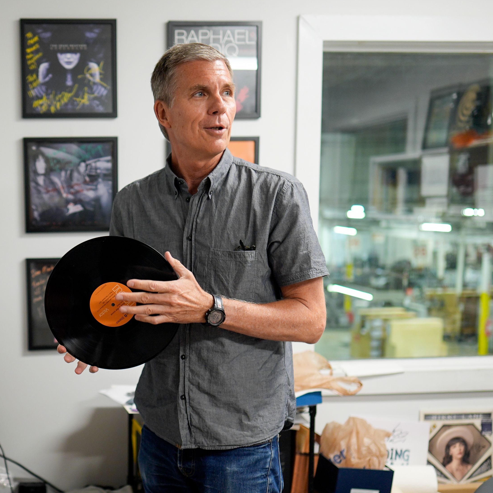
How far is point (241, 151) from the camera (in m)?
2.416
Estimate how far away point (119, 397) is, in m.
2.256
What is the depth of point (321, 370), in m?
2.342
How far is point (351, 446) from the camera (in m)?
2.273
